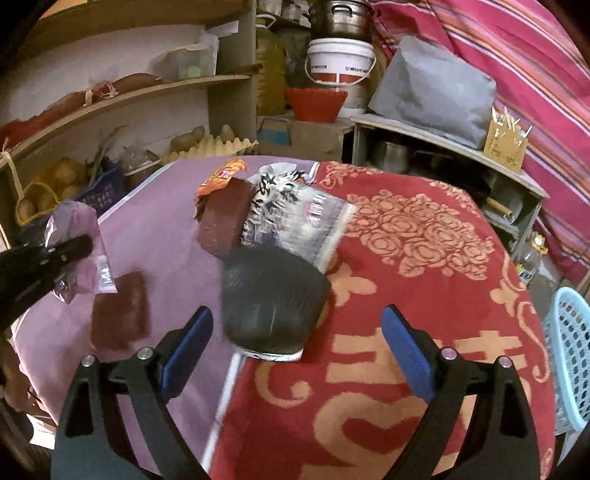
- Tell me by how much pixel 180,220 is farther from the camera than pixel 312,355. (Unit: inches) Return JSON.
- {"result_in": 5.4}
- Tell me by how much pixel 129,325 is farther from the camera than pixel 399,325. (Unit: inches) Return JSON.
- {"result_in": 2.3}
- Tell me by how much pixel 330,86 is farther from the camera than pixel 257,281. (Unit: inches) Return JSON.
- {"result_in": 24.4}
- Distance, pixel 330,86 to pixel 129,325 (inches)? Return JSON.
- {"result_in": 39.1}
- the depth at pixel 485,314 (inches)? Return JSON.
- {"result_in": 6.6}
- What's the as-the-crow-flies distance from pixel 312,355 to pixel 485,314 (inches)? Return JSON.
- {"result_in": 7.4}
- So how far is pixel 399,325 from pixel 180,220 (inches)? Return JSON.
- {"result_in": 11.8}
